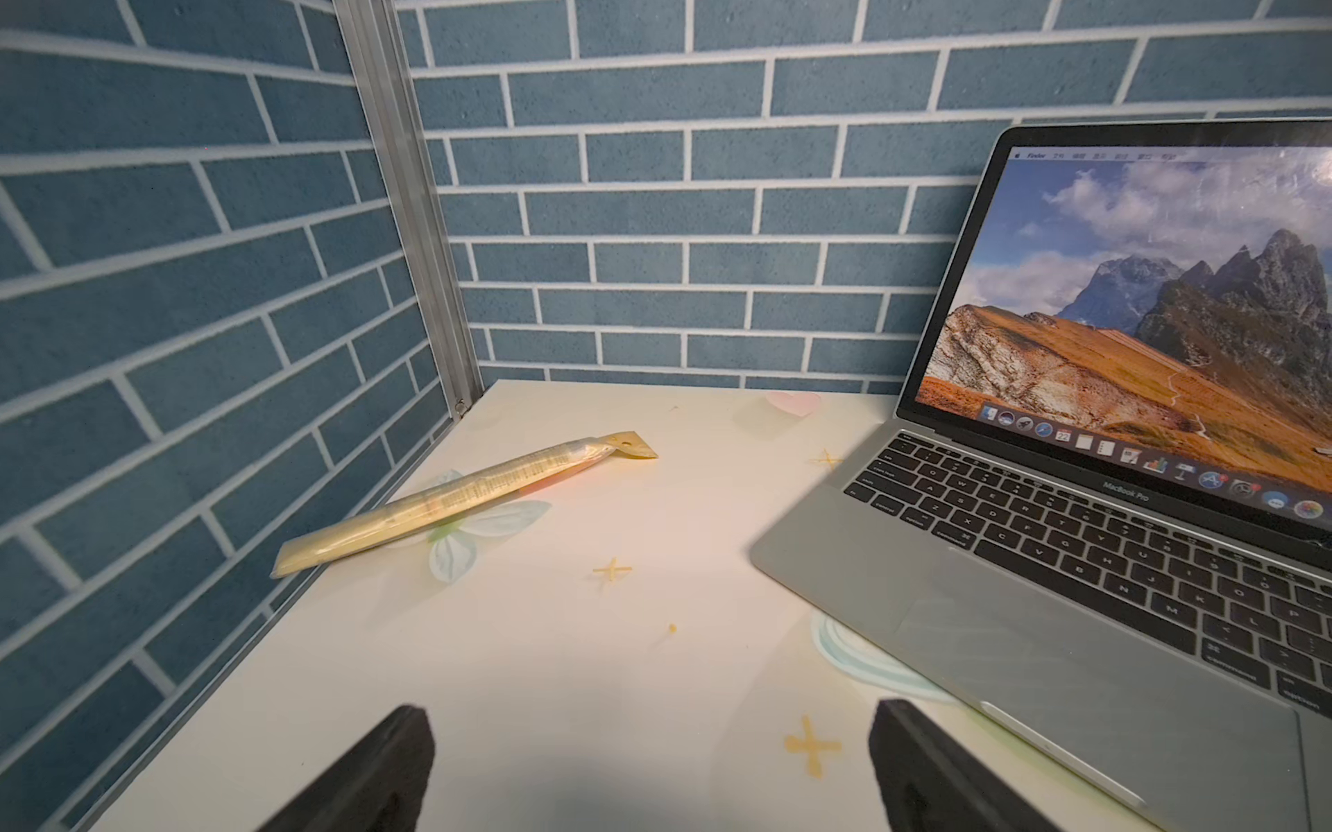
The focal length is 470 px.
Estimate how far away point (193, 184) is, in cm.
26.9
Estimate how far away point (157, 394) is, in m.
0.255
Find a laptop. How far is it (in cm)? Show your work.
Location: (1070, 535)
Endpoints: (1041, 127), (1041, 749)
Span in the image = 749 - 127 = 622 px
True span: about 35.6 cm
Depth = focal length * true span / span in the image = 470 * 35.6 / 622 = 26.9 cm
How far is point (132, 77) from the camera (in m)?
0.240
